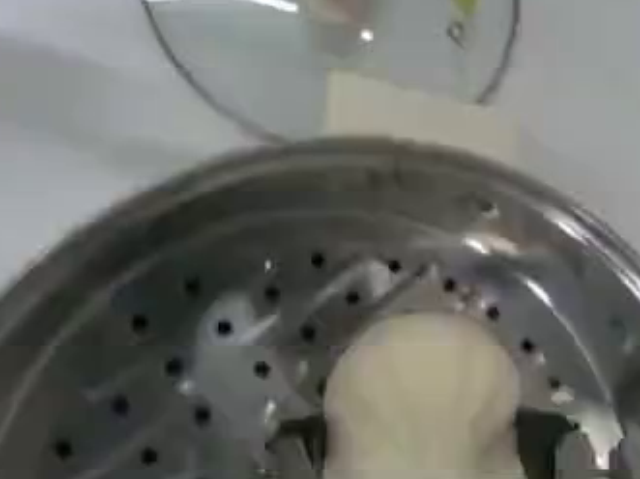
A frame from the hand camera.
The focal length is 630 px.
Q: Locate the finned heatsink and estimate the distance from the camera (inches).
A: I can't tell, because I don't see any finned heatsink.
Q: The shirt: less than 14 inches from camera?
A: I can't see the shirt here.
Q: Find the bun and give the pixel.
A: x=412, y=402
